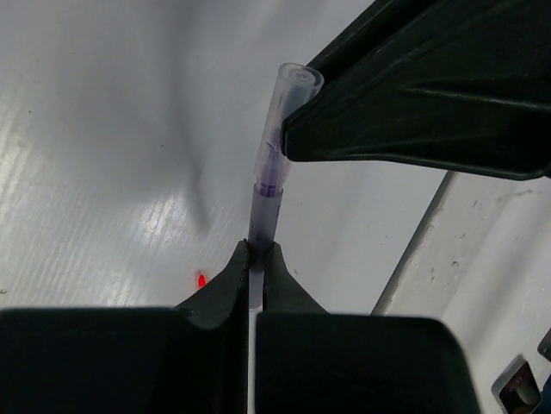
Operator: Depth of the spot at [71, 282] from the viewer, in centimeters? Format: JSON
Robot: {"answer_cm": 18.6}
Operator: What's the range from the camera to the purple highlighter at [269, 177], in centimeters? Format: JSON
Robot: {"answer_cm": 11.6}
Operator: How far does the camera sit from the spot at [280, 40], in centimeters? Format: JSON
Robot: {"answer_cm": 19.7}
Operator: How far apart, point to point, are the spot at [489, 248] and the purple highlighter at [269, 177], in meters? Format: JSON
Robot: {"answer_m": 0.390}
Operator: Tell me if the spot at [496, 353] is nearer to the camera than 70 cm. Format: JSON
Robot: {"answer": true}
